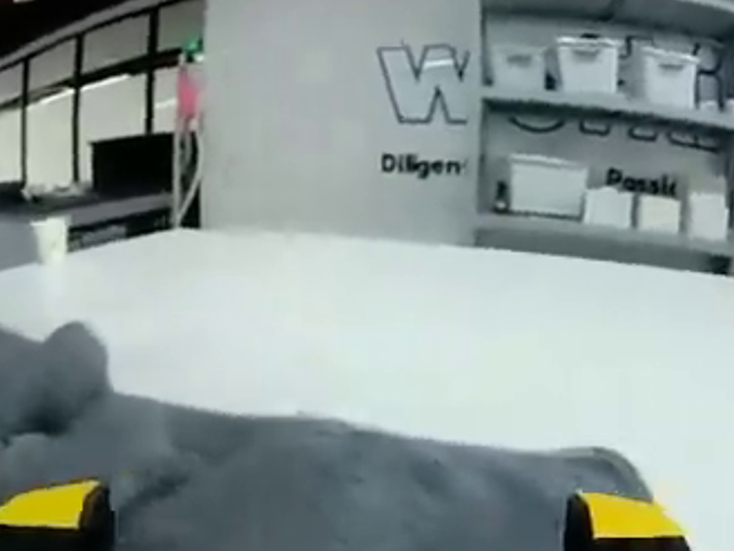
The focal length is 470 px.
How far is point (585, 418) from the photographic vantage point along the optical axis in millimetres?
310

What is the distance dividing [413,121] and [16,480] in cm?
264.7

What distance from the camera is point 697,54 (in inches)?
79.47

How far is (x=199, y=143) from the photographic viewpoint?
2.62 meters

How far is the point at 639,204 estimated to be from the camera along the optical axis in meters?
2.00

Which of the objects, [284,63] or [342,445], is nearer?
[342,445]

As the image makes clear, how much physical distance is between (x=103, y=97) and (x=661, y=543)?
15.581 feet

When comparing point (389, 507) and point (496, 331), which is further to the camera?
point (496, 331)

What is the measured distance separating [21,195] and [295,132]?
6.016 feet

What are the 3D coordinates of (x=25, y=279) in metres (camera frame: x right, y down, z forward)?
(-0.562, 0.006, 0.635)

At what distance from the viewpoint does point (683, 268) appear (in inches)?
87.63

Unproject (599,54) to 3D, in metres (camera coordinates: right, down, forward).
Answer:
(0.993, -0.920, 1.662)

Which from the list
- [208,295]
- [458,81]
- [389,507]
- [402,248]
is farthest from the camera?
[458,81]

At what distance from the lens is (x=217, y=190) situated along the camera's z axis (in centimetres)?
293.6

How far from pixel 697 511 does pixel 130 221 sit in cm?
290.8

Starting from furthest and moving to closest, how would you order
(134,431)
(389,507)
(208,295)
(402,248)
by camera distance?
(402,248), (208,295), (134,431), (389,507)

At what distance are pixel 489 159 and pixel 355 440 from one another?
96.60 inches

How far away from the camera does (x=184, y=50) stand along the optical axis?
11.072 feet

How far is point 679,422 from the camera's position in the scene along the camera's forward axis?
0.956ft

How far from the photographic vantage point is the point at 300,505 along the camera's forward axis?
215 mm

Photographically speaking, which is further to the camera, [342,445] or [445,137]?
[445,137]

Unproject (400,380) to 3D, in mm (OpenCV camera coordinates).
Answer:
(27, 84, 371)

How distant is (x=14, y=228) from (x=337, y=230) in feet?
6.13
